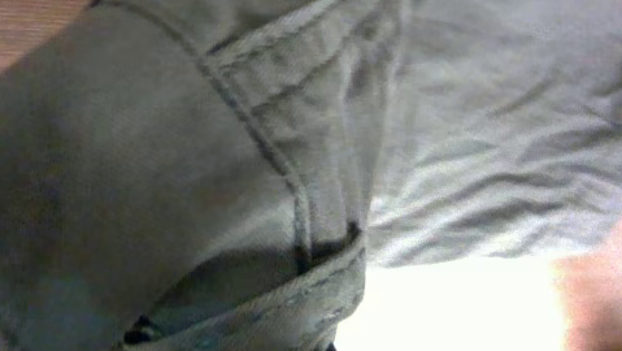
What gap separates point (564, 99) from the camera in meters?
0.314

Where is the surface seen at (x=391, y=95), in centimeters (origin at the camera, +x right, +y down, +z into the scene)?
(5.2, -5.2, 27.8)

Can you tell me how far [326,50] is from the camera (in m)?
0.236

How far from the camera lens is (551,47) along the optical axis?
0.964 ft

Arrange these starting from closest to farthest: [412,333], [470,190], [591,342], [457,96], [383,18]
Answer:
[383,18]
[457,96]
[470,190]
[412,333]
[591,342]

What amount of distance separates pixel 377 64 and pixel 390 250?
0.493 feet

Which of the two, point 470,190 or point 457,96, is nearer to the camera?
point 457,96

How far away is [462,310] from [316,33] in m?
0.299

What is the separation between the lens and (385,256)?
1.117 feet

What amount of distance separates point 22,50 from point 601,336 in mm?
589

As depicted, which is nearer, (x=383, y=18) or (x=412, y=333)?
(x=383, y=18)

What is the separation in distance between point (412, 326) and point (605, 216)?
194 mm

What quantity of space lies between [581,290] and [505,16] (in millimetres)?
296

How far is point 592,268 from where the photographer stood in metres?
0.416

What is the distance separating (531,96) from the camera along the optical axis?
307 mm

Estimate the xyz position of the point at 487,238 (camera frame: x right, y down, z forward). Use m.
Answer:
(0.143, 0.052, 0.355)

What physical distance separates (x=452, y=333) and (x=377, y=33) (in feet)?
0.997

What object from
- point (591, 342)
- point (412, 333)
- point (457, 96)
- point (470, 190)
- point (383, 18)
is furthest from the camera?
point (591, 342)

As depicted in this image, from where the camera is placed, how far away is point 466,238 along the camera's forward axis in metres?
0.350

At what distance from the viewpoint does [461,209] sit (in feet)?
1.101

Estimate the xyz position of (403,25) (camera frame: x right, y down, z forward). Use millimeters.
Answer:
(56, -92, 262)

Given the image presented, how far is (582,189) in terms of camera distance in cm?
35.7
